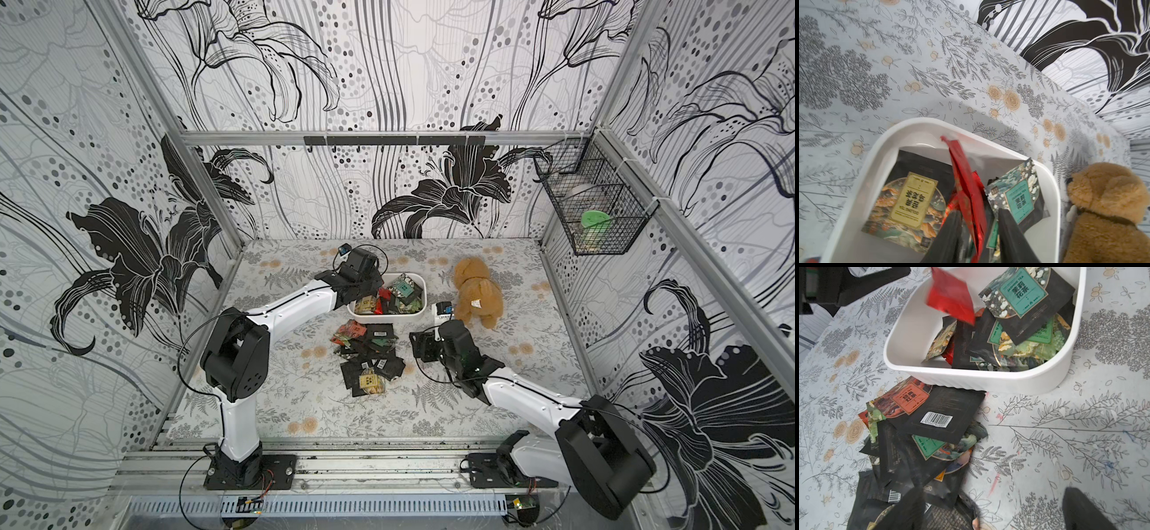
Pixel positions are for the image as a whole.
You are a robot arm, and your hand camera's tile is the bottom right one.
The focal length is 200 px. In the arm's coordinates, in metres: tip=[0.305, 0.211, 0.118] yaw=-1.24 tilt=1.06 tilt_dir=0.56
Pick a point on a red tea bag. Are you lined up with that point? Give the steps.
Red tea bag: at (949, 296)
Spot straight below the gripper: (1037, 508)
Error right in the picture ≈ -0.064 m
Error up in the picture ≈ 0.199 m
Picture right, in the arm's axes = (cos(yaw), sin(yaw)) = (cos(-1.24), sin(-1.24)) = (0.325, -0.946)
Picture up, in the arm's axes = (-sin(yaw), cos(yaw)) = (0.946, 0.325)
Move = error right × picture right + error up × picture up = -0.064 × (0.325, -0.946) + 0.199 × (0.946, 0.325) = (0.167, 0.125) m
Target = tip + move = (0.305, 0.211) + (0.167, 0.125) = (0.472, 0.336) m
Distance to move = √(0.167² + 0.125²) = 0.209 m
Lined up (within 0.02 m)? 0.209 ≥ 0.02, so no
